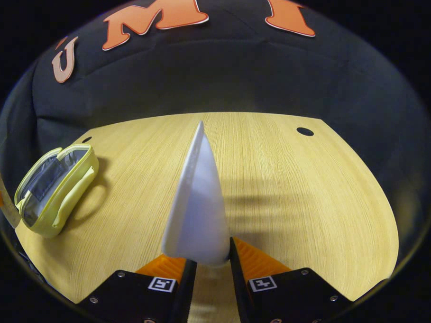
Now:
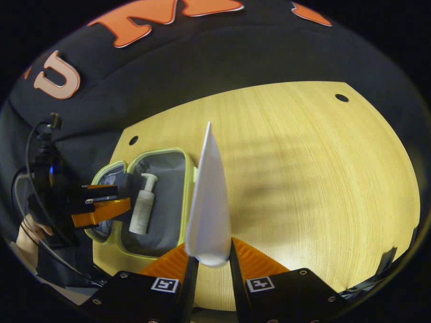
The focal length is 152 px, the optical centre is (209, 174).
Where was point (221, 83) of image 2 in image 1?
[174, 103]
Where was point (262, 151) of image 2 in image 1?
[160, 169]
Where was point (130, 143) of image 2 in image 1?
[83, 141]
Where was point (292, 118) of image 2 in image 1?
[222, 141]
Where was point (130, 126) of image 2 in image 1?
[94, 128]
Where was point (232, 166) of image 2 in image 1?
[123, 178]
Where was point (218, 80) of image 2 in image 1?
[171, 98]
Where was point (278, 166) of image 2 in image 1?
[165, 188]
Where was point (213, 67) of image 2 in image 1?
[167, 83]
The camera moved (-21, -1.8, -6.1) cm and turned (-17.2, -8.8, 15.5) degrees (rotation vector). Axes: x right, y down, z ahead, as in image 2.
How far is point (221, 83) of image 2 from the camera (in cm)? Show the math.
In image 1: (174, 103)
Lens distortion: too large to triangulate
Depth: about 49.4 cm
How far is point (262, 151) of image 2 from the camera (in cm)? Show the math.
In image 1: (160, 169)
Lens distortion: too large to triangulate
Depth: about 38.3 cm
